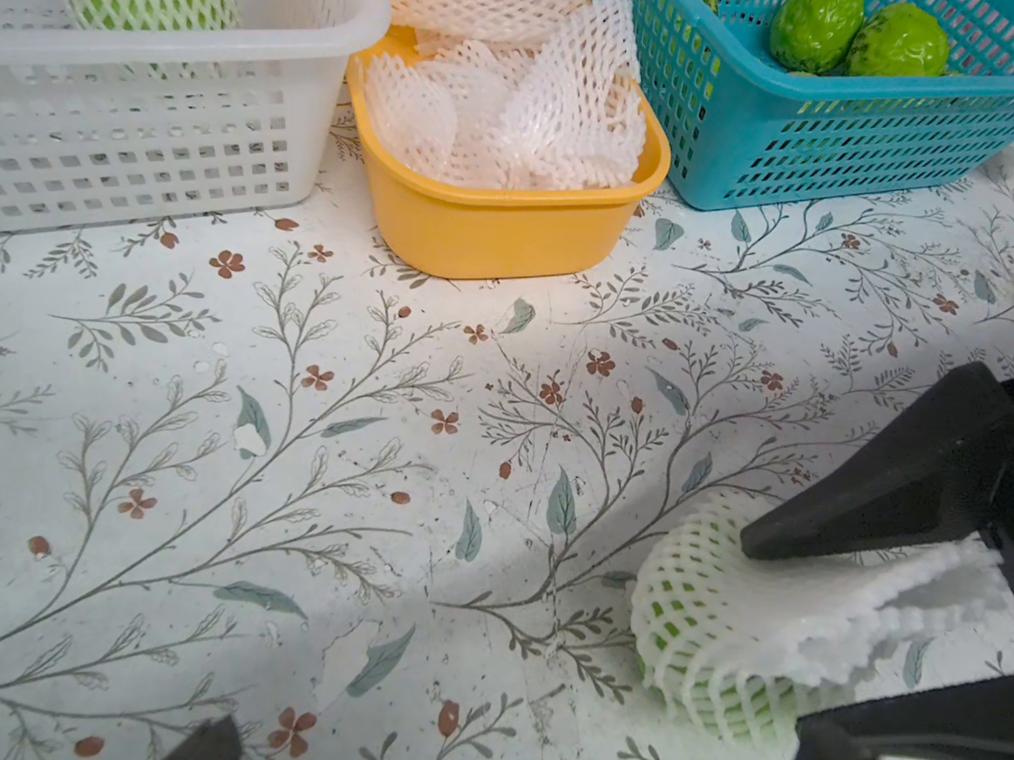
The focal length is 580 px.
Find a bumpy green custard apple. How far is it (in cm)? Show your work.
Location: (818, 21)
Edges: (783, 4), (850, 41)
Size in pixels = sqrt((850 - 783)^2 + (41 - 4)^2) = 77 px
True size ≈ 6.4 cm
Depth = focal length * true size / size in pixels = 580 * 6.4 / 77 = 48.2 cm
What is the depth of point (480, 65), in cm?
35.5
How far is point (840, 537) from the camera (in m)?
0.165
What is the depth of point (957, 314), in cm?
40.1
